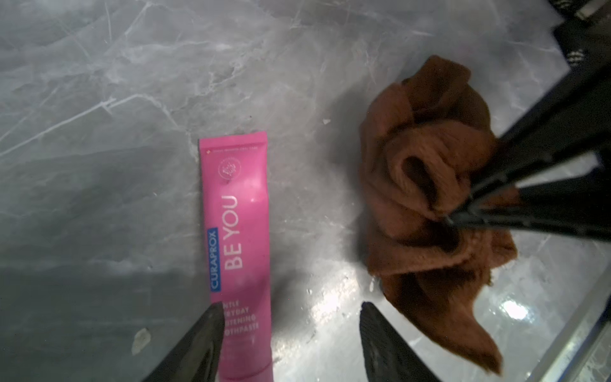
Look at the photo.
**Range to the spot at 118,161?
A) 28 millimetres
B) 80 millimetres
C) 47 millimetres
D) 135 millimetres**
D) 135 millimetres

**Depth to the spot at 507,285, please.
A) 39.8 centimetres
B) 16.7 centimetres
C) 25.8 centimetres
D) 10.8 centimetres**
B) 16.7 centimetres

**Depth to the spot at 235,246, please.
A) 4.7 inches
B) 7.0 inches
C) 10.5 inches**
A) 4.7 inches

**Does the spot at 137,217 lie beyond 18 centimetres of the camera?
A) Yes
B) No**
B) No

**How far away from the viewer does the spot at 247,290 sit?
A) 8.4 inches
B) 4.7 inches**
B) 4.7 inches

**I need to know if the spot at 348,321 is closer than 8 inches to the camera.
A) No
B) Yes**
B) Yes

